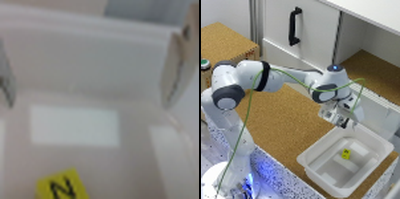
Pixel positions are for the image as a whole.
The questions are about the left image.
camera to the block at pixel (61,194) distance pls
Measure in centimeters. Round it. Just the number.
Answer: 26
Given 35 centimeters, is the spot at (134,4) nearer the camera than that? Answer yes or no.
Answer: No.
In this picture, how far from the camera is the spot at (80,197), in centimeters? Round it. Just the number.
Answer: 26
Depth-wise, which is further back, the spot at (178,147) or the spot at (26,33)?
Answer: spot at (178,147)
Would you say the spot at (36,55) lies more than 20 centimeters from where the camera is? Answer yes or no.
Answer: Yes.
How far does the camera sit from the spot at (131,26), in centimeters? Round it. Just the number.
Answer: 32
